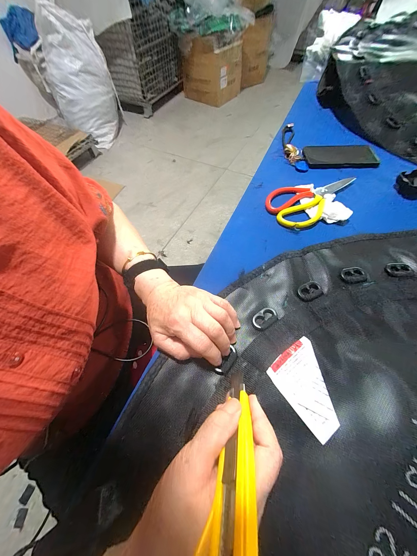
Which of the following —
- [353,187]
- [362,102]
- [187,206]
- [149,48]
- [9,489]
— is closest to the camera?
[353,187]

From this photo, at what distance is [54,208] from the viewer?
0.195 m

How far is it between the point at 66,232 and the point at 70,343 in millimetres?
117

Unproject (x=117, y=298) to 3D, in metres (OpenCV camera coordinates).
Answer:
(-0.176, 0.040, 0.375)

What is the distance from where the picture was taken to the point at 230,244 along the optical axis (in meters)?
0.370

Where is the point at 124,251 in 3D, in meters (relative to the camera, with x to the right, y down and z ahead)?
(-0.137, -0.044, 0.320)

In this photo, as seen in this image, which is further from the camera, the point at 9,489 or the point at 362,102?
the point at 9,489

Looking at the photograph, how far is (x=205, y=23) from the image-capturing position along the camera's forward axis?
1793 millimetres

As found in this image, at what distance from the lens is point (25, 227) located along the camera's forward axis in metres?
0.171

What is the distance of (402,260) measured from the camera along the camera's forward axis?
1.077 ft

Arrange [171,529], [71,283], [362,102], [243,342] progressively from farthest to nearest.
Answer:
[362,102]
[243,342]
[71,283]
[171,529]

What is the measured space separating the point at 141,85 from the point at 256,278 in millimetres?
2679

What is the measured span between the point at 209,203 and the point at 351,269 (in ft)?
4.279

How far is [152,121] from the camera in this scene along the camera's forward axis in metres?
2.163

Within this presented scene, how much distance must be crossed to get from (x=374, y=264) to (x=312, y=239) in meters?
0.105

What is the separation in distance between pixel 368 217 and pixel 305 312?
26.6 centimetres

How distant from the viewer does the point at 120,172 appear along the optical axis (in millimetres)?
1773

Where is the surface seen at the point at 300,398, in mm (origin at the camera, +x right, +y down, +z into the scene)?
(112, 147, 237)

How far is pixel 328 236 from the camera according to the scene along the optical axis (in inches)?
14.43

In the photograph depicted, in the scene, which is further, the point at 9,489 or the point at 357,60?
the point at 9,489

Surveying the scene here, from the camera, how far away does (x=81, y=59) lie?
4.883ft

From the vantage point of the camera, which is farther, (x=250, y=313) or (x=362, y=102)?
(x=362, y=102)

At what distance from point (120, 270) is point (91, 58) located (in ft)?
7.530
